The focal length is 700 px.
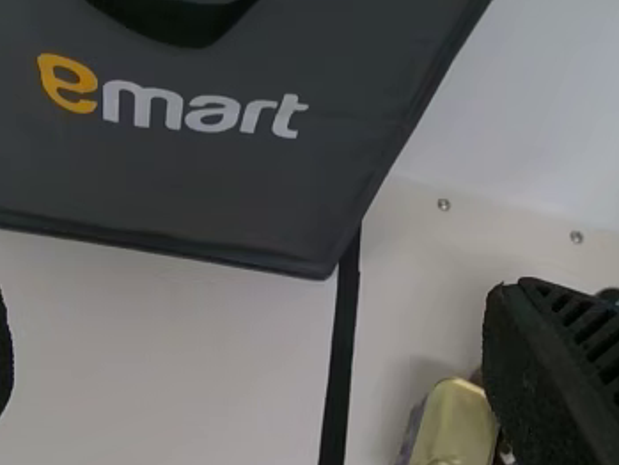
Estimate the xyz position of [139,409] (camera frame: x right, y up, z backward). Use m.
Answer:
(-0.123, -0.127, -0.498)

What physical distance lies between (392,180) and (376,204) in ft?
0.120

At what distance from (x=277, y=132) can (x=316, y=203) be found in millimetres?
89

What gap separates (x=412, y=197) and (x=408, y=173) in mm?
24

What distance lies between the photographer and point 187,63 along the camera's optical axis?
1.178 ft

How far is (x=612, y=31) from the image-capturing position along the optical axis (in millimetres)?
514

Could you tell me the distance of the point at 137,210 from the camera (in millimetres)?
507

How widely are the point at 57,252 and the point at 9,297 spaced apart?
0.051 metres

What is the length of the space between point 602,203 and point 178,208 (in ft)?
1.370

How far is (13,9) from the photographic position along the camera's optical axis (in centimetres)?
34.7

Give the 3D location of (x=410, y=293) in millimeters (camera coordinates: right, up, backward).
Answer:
(88, -53, -608)

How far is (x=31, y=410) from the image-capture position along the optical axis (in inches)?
18.83

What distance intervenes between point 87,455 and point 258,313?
168 millimetres

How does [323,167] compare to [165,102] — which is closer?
[165,102]

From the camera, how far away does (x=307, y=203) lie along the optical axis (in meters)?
0.495

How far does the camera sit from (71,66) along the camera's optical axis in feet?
1.208

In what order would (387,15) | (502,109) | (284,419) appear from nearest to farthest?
(387,15) → (284,419) → (502,109)

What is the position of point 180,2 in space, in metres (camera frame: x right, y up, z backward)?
(-0.061, 0.107, -0.328)

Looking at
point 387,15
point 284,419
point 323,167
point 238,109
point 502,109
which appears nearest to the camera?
point 387,15

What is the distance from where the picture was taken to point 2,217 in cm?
53.5

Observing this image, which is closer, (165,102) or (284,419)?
(165,102)

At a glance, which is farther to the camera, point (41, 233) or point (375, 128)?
point (41, 233)

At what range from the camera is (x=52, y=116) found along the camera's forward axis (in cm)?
41.1
